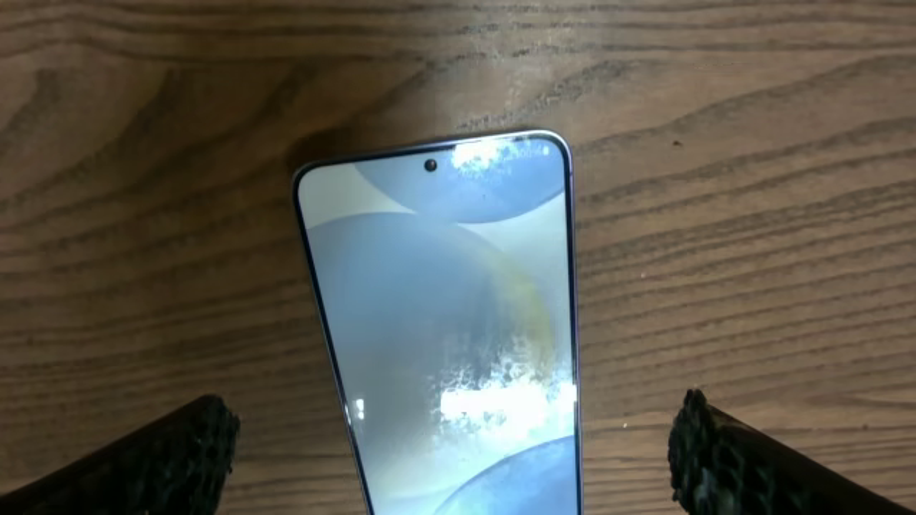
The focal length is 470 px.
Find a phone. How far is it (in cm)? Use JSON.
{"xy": [437, 219], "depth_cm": 12.9}
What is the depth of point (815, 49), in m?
0.133
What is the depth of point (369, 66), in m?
0.123
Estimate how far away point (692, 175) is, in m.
0.141
